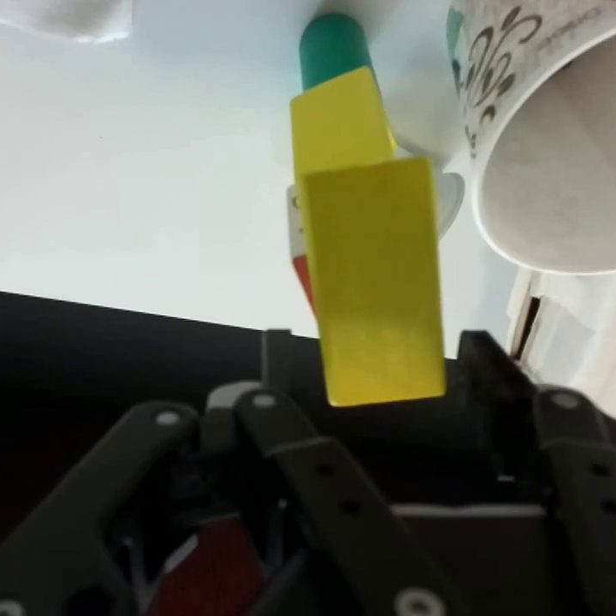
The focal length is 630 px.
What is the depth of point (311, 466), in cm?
9.8
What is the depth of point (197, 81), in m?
0.28
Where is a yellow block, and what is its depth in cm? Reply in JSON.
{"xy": [378, 282], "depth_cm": 14.5}
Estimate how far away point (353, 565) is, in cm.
7.5
